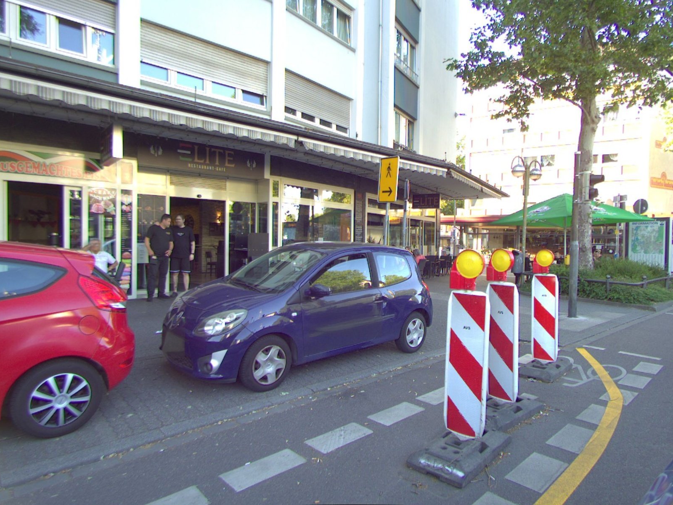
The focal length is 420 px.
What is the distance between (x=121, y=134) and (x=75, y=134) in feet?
4.68

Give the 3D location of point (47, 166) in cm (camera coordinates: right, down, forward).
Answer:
(-536, -154, 796)

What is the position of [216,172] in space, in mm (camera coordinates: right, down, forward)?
(-3037, -1956, 10717)

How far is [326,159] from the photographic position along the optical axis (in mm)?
11347

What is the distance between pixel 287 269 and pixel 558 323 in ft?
18.5

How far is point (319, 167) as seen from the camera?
12238 mm

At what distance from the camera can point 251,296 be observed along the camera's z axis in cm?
437

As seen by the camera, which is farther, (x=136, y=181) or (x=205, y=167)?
(x=205, y=167)

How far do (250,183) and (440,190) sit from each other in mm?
8518

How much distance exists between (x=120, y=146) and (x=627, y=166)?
1260 inches

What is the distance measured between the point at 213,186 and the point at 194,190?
1.69ft

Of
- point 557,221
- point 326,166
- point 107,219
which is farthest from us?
point 557,221

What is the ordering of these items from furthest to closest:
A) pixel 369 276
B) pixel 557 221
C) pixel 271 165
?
pixel 557 221 > pixel 271 165 > pixel 369 276

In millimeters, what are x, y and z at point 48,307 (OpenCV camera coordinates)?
(-2175, 399, 3264)

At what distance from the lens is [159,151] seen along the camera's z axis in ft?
30.0

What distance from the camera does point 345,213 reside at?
13.7 metres

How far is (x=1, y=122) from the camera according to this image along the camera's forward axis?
24.6 feet

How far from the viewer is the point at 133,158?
8876 mm

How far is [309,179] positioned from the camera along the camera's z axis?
12.0m

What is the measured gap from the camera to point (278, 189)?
11.0 meters

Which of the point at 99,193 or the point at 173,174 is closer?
the point at 99,193

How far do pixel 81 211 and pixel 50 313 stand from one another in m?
5.86

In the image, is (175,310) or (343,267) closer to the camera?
(175,310)
